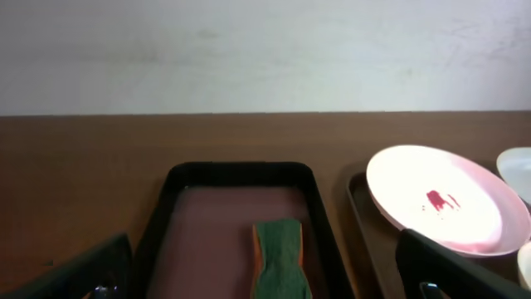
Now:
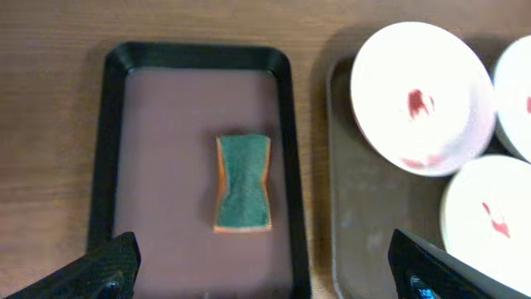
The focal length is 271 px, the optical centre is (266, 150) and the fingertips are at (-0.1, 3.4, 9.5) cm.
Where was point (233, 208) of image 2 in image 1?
[270, 280]
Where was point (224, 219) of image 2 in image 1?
[261, 292]
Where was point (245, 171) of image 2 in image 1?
[281, 247]
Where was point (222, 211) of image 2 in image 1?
[258, 285]
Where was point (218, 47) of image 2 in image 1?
[255, 164]
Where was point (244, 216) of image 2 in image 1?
[282, 288]
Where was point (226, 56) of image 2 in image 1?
[260, 175]
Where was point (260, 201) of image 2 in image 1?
[299, 276]
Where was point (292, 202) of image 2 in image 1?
[334, 285]
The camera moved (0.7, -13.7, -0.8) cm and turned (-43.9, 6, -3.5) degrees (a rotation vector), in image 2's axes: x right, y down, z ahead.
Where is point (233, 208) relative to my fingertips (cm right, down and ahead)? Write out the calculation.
In image 1: (270, 280)
Lens distortion: small
Corrected for the turn = (270, 280) rotated by (43.9, -6, 3.5) degrees = (240, 60)
Parallax in y = 60 - 208 = -148 px
Pixels from centre = 60 - 150 = -90 px
Depth = (focal length · move down - pixels from centre · move ahead) / parallax = (271 · (-13.7) - (-90) · (-0.8)) / (-148) = (-3712.7 - 72) / (-148) = -3784.7 / (-148) = 25.6 cm
Right of the camera = (x - centre x) · depth / focal length = (233 - 266) · 25.6 / 271 = -3.1 cm
Down from the camera = (y - centre y) · depth / focal length = (208 - 150) · 25.6 / 271 = 5.5 cm
Offset = (right, down, depth) - fingertips = (-3.1, 5.5, 25.6) - (-0.1, 3.4, 9.5) = (-3.0, 2.1, 16.1) cm
Would the fingertips close on that exact spot? no
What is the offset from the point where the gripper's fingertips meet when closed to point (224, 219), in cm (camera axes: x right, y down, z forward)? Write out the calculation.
In image 1: (261, 292)
Lens distortion: small
Corrected for the turn = (261, 292) rotated by (43.9, -6, 3.5) degrees = (231, 70)
Parallax in y = 70 - 219 = -149 px
Pixels from centre = 70 - 150 = -80 px
Depth = (focal length · move down - pixels from centre · move ahead) / parallax = (271 · (-13.7) - (-80) · (-0.8)) / (-149) = (-3712.7 - 64) / (-149) = -3776.7 / (-149) = 25.3 cm
Right of the camera = (x - centre x) · depth / focal length = (224 - 266) · 25.3 / 271 = -3.9 cm
Down from the camera = (y - centre y) · depth / focal length = (219 - 150) · 25.3 / 271 = 6.4 cm
Offset = (right, down, depth) - fingertips = (-3.9, 6.4, 25.3) - (-0.1, 3.4, 9.5) = (-3.8, 3.0, 15.8) cm
Would the fingertips close on that exact spot? no
